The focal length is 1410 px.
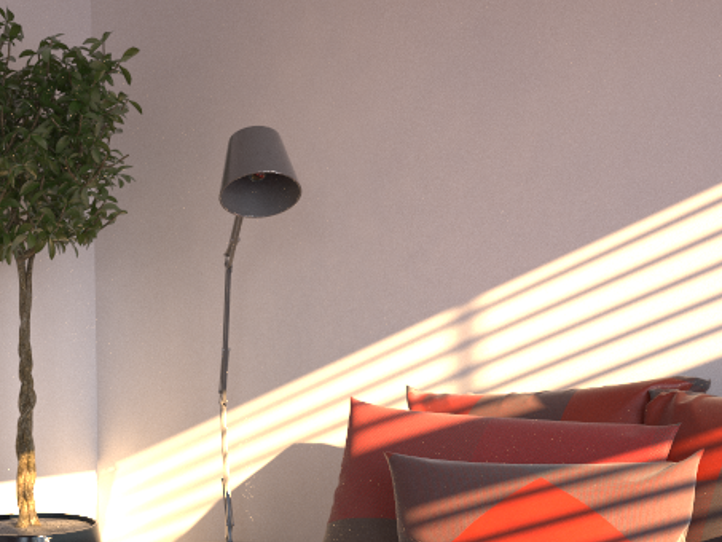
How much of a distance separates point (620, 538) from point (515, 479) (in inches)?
9.6

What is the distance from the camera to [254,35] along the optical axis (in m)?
4.19

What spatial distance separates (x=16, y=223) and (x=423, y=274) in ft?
3.97

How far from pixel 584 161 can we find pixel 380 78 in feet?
2.22

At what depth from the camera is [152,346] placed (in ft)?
14.7

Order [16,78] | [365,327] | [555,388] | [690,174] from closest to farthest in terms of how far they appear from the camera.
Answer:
[690,174], [555,388], [365,327], [16,78]

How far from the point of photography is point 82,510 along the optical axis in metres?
4.61

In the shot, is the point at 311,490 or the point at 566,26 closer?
the point at 566,26

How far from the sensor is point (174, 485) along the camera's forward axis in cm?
442

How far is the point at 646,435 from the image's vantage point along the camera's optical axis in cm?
294

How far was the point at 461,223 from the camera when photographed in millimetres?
3710

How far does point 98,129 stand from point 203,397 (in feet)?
2.95

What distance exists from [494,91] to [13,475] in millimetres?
1956

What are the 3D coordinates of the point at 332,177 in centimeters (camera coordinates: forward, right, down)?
(399, -8, -26)

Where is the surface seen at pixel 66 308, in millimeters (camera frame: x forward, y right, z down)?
(4574, -966, 119)

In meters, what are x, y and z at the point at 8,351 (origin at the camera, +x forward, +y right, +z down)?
(4.39, -1.12, 0.25)

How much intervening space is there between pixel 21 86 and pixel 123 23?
2.30 ft

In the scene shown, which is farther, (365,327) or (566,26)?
(365,327)

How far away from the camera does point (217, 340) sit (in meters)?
4.29

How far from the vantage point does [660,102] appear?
3.36 metres

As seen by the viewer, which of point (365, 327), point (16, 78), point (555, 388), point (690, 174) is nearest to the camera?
point (690, 174)

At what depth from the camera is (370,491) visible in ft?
9.94
